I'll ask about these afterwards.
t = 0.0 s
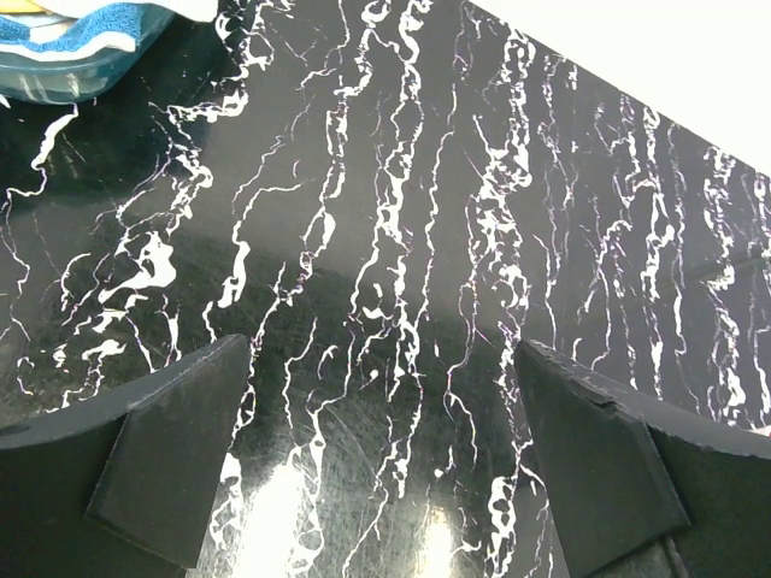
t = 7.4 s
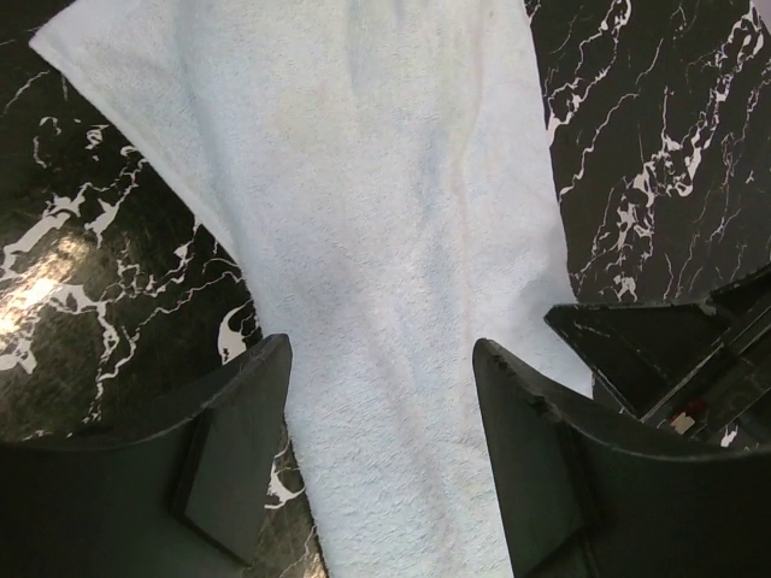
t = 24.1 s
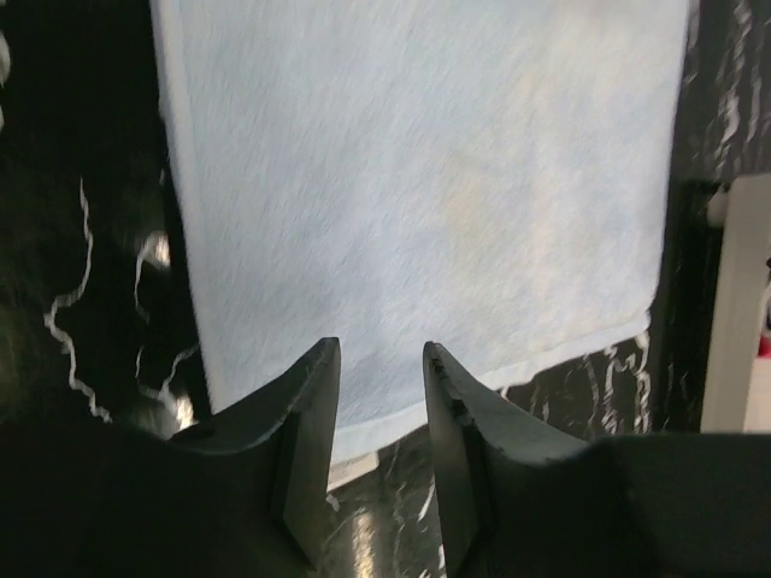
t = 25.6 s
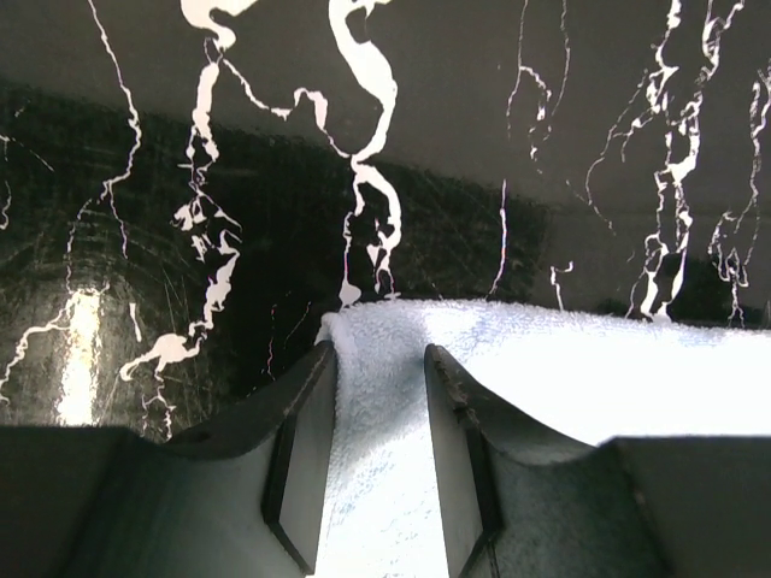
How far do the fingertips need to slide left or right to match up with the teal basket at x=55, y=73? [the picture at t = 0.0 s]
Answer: 186 millimeters to the left.
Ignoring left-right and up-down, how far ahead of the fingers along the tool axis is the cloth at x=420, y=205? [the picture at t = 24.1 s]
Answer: 84 millimeters.
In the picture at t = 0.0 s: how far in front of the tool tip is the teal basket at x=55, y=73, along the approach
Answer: 180 millimeters.
